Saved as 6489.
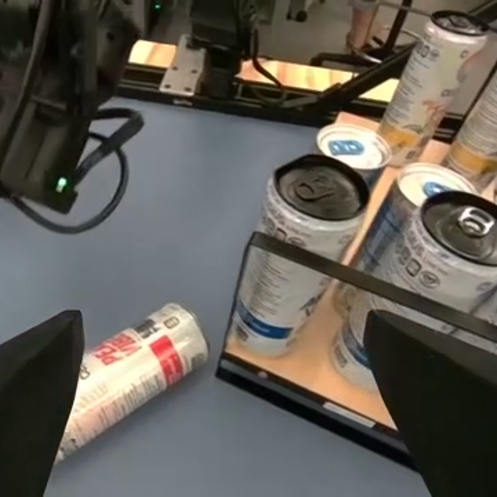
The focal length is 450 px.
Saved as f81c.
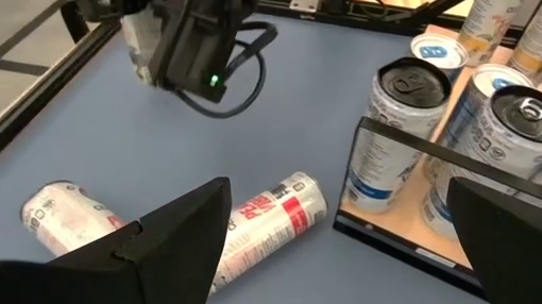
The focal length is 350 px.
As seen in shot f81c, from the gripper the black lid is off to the right.
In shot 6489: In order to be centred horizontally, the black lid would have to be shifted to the left.
